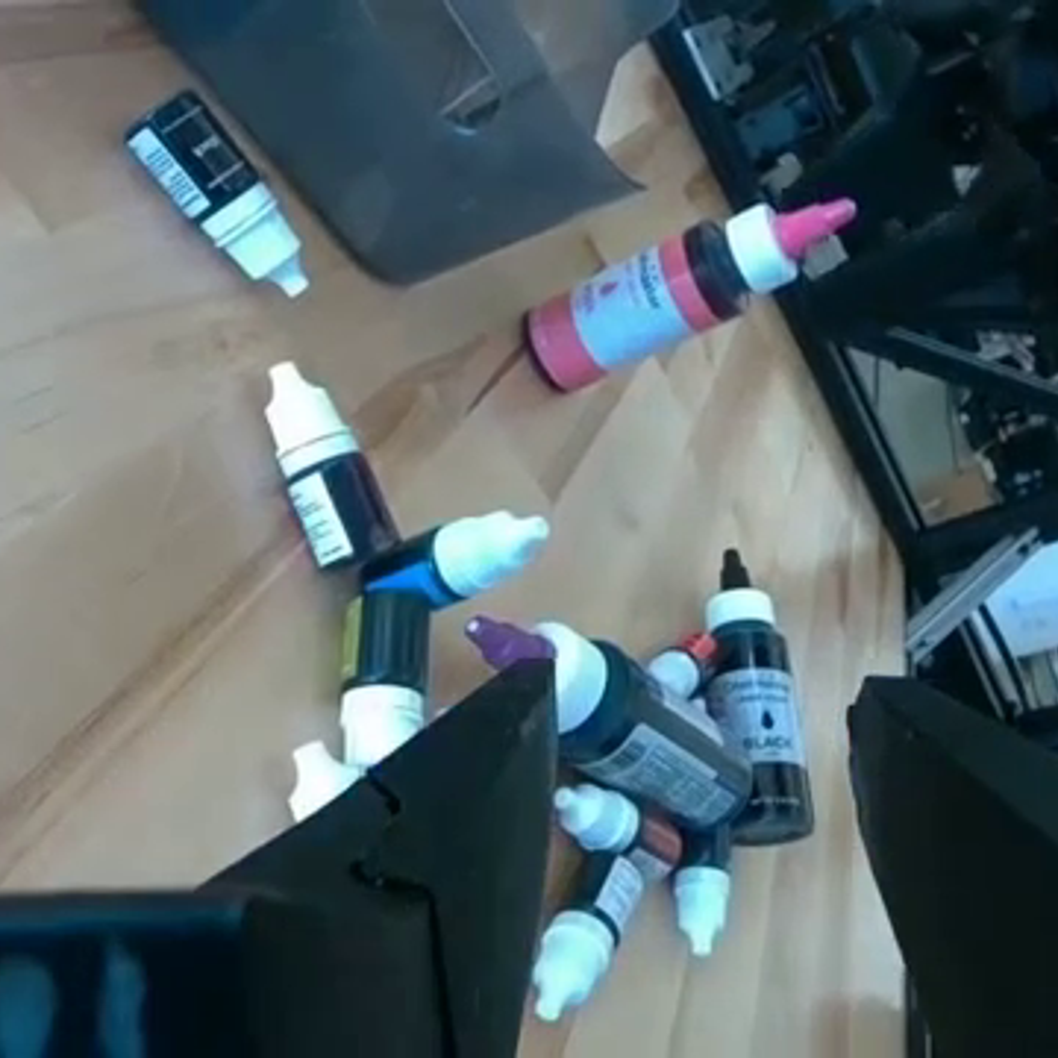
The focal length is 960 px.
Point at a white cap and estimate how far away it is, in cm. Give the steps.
Pixel: (706, 883)
Endpoints: (702, 868), (702, 956)
Apparent span = 956 - 868 = 88 px
Real span ~ 2.2 cm
Depth = focal length * real span / apparent span = 960 * 2.2 / 88 = 24.0 cm
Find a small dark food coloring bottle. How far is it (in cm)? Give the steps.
Pixel: (339, 504)
Endpoints: (283, 366), (362, 559)
Apparent span = sqrt((362 - 283)**2 + (559 - 366)**2) = 209 px
Real span ~ 4.1 cm
Depth = focal length * real span / apparent span = 960 * 4.1 / 209 = 18.8 cm
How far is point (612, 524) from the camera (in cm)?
29.9
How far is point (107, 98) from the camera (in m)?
0.175
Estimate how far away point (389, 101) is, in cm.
19.1
